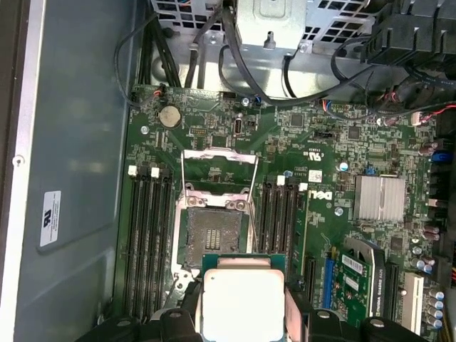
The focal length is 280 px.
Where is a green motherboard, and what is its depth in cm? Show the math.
Location: (288, 163)
Opposite edges: (121, 201), (422, 223)
Size in the image = sqrt((422 - 121)**2 + (223 - 201)**2) = 302 px
Physical size ~ 29.9 cm
Depth = focal length * physical size / size in the image = 280 * 29.9 / 302 = 27.7 cm
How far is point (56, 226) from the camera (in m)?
0.166
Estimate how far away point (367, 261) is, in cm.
21.7
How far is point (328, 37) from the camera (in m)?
0.278
